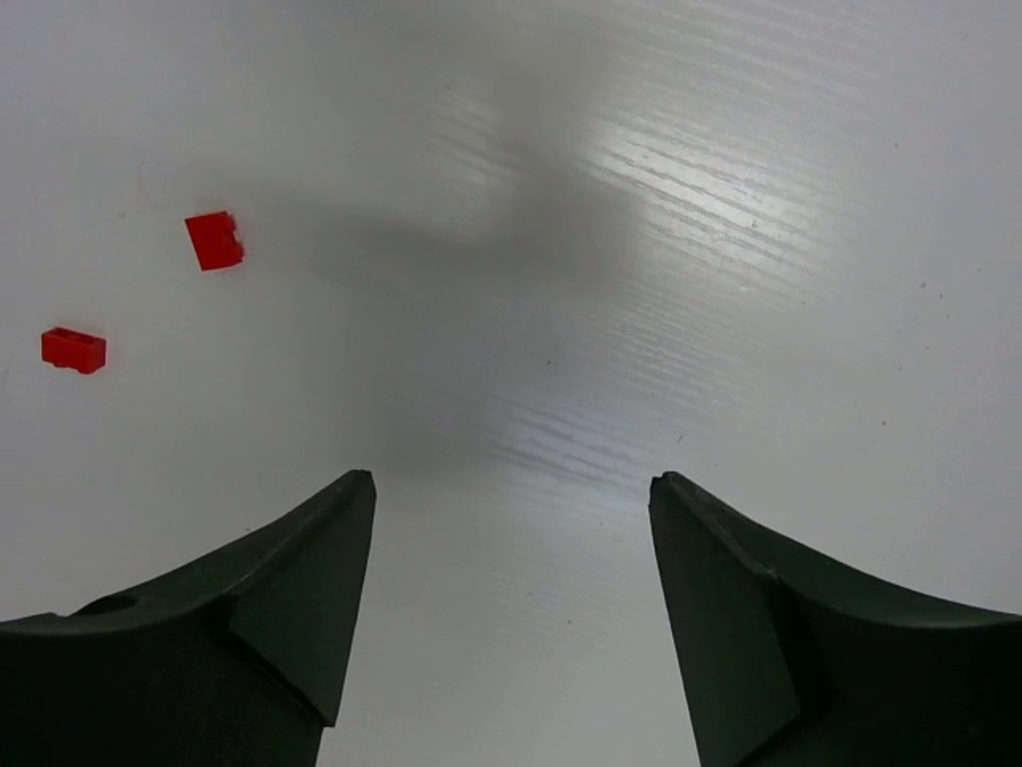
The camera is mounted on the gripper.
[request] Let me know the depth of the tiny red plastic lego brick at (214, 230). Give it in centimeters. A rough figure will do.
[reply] about 18 cm
